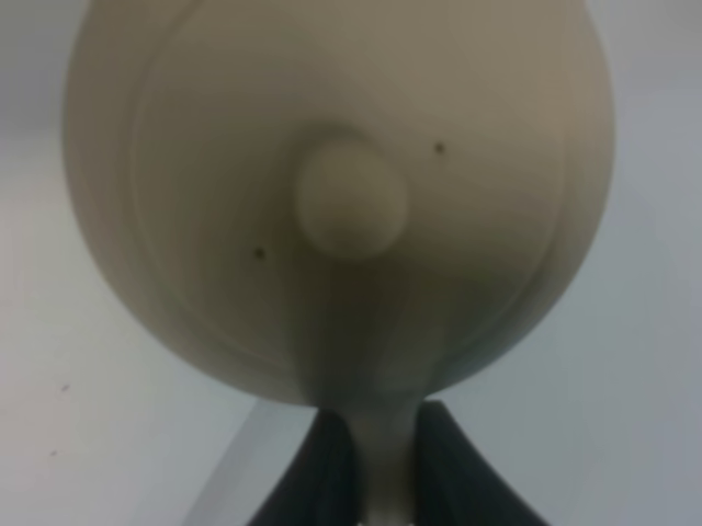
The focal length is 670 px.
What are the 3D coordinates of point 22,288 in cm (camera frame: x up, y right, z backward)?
(-0.8, -10.7, -21.7)

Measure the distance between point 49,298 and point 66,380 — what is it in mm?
70

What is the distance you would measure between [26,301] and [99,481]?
226 millimetres

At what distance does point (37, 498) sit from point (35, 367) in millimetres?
142

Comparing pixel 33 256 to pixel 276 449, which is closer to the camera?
pixel 33 256

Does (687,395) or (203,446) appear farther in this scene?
(203,446)

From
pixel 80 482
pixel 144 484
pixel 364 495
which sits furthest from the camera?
pixel 144 484

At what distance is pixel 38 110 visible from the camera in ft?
0.55

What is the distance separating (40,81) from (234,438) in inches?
18.31

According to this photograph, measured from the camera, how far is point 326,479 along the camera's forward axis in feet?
0.29

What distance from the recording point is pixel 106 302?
263mm

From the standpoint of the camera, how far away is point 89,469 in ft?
1.26

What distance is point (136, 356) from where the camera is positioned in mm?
321

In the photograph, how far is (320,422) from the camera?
108 millimetres

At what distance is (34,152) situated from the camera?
6.98 inches

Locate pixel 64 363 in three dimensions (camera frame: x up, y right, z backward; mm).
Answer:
(-41, -118, -275)

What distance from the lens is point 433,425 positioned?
104 mm
